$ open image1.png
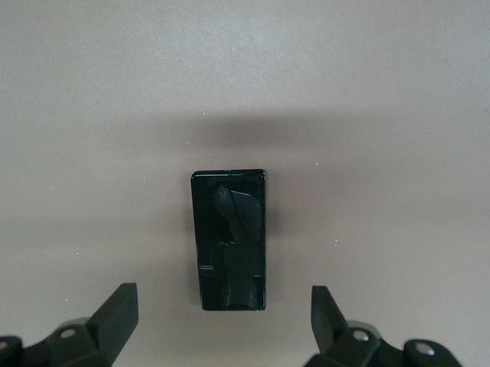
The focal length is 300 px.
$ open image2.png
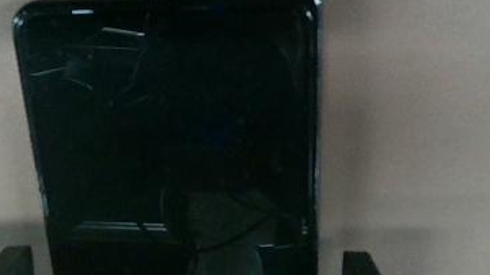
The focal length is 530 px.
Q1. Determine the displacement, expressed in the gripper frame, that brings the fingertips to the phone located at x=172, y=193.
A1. Left: 0.3 centimetres, up: 3.4 centimetres and back: 3.0 centimetres.

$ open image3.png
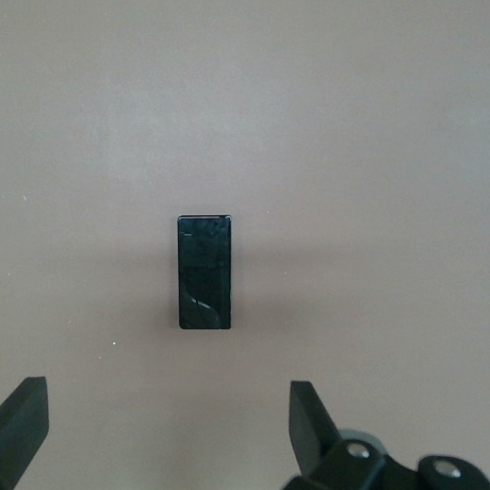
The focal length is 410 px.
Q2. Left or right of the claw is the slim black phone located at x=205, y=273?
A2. Right.

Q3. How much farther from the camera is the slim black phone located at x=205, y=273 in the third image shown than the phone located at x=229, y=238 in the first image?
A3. 25.8 centimetres.

